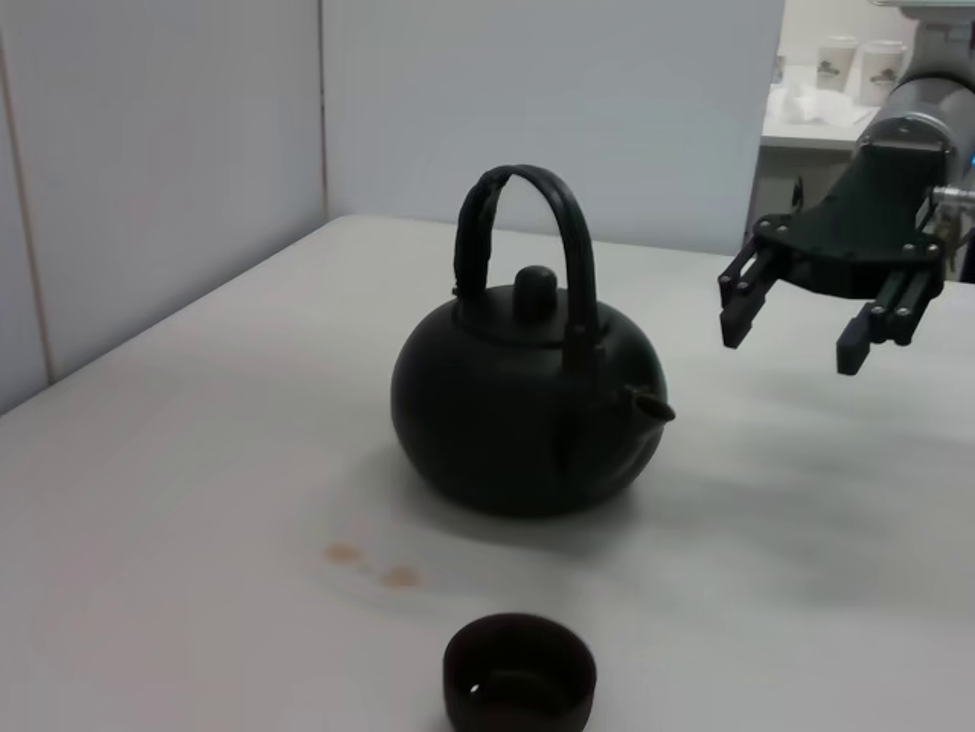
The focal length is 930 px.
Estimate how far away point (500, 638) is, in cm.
32.9
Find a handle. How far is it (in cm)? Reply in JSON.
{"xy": [473, 255], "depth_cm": 44.4}
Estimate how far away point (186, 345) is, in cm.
61.3
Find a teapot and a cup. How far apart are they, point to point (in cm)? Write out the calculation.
Teapot: pixel (533, 412), depth ≈ 38.2 cm
Cup: pixel (838, 52), depth ≈ 200.2 cm
Difference in the image plane ≈ 102.1 cm
Depth difference = 200.2 - 38.2 = 162.0 cm
Total distance = √(difference in the image plane² + depth difference²) = √(102.1² + 162.0²) = 191.5 cm
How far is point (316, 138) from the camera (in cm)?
86.1
